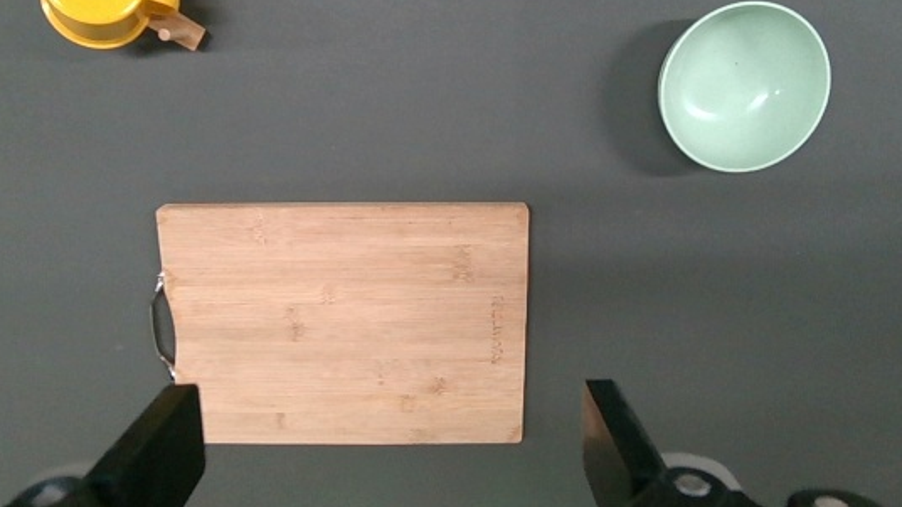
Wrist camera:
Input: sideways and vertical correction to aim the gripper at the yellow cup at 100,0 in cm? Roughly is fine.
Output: left: 22; up: 16
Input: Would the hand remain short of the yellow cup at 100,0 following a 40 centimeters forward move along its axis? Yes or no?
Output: no
